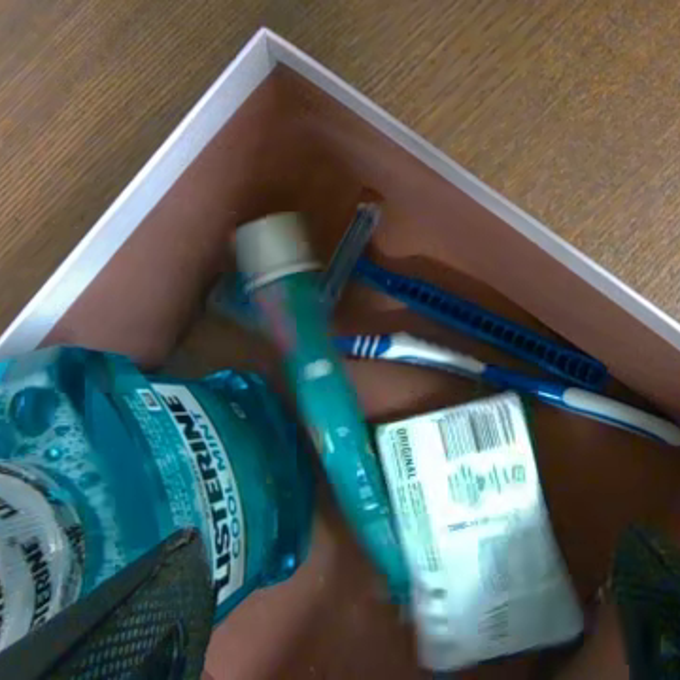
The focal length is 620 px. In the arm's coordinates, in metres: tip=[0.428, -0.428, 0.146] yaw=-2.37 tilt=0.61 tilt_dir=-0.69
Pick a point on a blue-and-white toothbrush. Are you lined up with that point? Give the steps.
Blue-and-white toothbrush: pixel (393, 348)
Going straight down, the gripper lands at: (439, 490)
Error right in the image: about -0.018 m
Error up in the image: about 0.051 m
Image right, in the arm's axes = (cos(yaw), sin(yaw)) = (cos(-2.37), sin(-2.37)) = (-0.717, -0.697)
Image up, in the arm's axes = (-sin(yaw), cos(yaw)) = (0.697, -0.717)
Move = error right * image right + error up * image up = -0.018 * (-0.717, -0.697) + 0.051 * (0.697, -0.717) = (0.048, -0.024) m
Target = tip + move = (0.428, -0.428) + (0.048, -0.024) = (0.476, -0.452) m
Distance to move = sqrt(0.048^2 + (-0.024)^2) = 0.054 m
Lined up (within 0.02 m)? 0.054 >= 0.02, so no
